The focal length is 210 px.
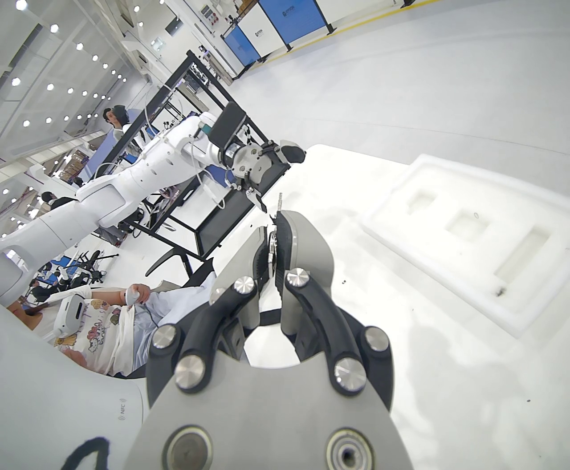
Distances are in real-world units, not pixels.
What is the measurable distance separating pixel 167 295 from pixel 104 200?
0.557m

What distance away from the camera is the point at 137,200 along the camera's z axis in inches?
20.70

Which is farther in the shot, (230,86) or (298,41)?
(230,86)

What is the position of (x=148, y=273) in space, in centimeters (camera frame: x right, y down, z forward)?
(-67.6, 26.4, 108.9)

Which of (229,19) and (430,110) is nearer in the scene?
(430,110)

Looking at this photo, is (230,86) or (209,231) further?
(230,86)

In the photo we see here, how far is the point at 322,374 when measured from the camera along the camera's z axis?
2.30 inches

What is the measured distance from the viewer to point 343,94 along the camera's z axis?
2048mm

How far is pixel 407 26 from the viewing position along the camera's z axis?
1.997 metres

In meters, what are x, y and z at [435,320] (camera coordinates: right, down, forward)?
(0.257, 0.159, 0.327)

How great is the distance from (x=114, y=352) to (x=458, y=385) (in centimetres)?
97.9

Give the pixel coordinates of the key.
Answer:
(279, 201)

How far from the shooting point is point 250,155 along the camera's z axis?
41.6cm

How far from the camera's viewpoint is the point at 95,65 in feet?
15.864

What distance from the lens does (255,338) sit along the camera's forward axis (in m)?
0.519

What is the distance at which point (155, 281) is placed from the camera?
2571 millimetres

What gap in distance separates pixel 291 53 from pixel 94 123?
5.310 metres

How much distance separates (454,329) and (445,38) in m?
2.356
